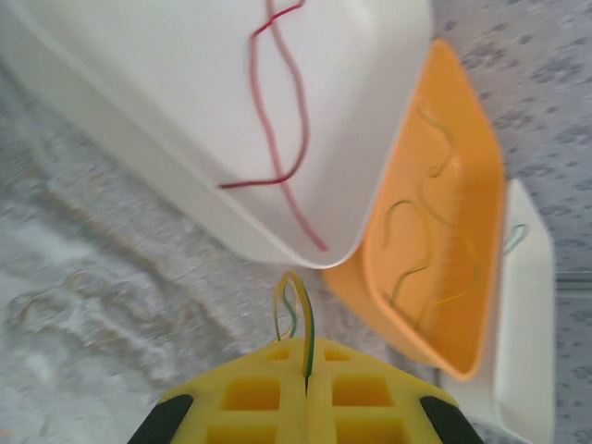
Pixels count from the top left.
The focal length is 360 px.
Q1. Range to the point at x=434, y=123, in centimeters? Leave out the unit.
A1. 52.1

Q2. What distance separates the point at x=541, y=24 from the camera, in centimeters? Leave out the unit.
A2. 40.0

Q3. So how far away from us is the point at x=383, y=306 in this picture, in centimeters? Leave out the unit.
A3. 28.7

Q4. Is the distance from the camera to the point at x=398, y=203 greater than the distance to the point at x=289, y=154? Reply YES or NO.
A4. YES

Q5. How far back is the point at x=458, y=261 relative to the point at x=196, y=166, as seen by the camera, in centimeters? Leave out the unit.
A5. 22.6

